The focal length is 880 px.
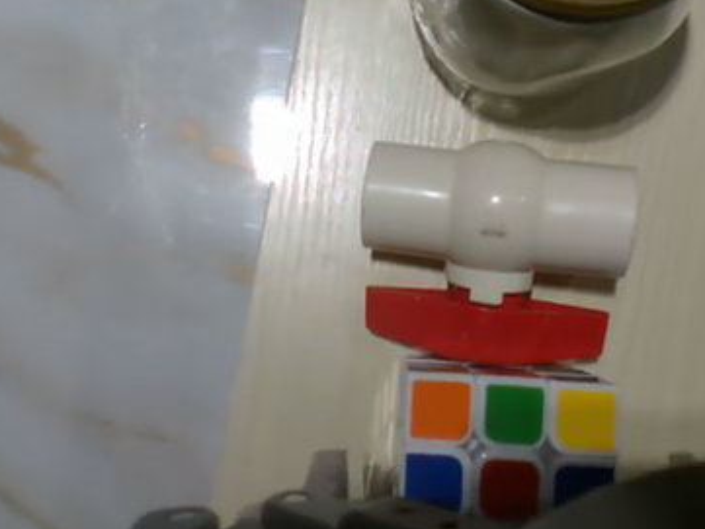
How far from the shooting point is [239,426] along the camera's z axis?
280 mm

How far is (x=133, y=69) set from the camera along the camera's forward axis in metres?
0.416

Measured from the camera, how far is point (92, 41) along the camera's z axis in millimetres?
417

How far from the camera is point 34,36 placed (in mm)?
417

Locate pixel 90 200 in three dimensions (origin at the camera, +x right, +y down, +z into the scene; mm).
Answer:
(-122, -30, 415)

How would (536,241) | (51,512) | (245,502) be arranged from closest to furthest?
1. (536,241)
2. (245,502)
3. (51,512)

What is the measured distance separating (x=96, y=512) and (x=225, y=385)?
0.081 metres

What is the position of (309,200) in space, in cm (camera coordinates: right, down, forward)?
(-1.4, -2.1, 28.2)

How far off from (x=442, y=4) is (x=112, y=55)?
231 mm

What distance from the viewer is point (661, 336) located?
0.918 feet

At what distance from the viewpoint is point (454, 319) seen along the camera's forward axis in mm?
258

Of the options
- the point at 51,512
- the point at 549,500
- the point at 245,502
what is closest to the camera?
the point at 549,500

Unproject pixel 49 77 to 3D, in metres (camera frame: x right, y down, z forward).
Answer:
(-0.141, -0.088, 0.417)

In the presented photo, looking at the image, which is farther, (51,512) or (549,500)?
(51,512)

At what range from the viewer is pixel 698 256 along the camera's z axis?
0.281 m

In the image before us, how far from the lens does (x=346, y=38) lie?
0.929ft

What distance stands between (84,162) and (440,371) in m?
0.250

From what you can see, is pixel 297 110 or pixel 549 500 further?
pixel 297 110

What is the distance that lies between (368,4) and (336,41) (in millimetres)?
16

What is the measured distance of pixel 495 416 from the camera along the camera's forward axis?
223 millimetres

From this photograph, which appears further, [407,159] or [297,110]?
[297,110]

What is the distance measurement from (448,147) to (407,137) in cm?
1.4

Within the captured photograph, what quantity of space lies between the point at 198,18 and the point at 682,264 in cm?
25.3
